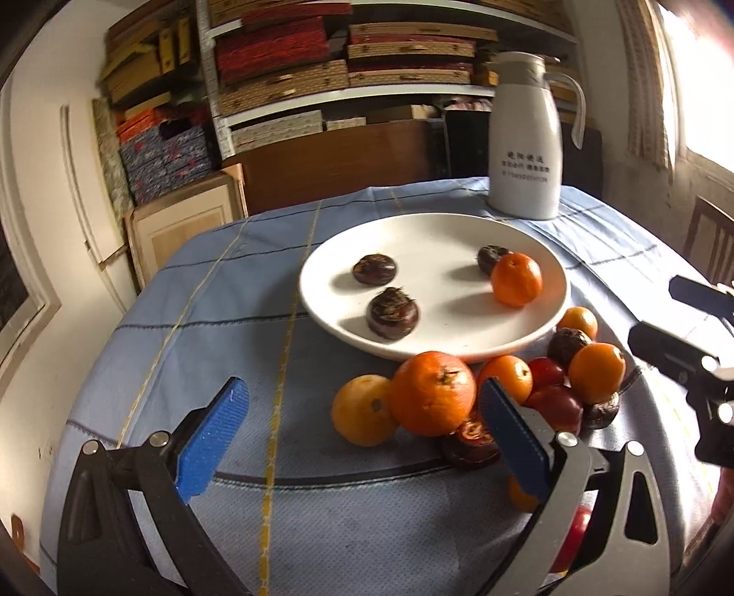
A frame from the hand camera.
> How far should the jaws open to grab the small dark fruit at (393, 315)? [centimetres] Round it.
4 centimetres or so.
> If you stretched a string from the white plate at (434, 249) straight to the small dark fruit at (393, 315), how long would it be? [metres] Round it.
About 0.16 metres apart.
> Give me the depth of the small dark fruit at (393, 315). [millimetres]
I'd say 203 millimetres.
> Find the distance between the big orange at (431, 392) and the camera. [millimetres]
123 millimetres from the camera.
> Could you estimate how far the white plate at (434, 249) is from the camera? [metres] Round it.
It's roughly 0.33 metres from the lens.
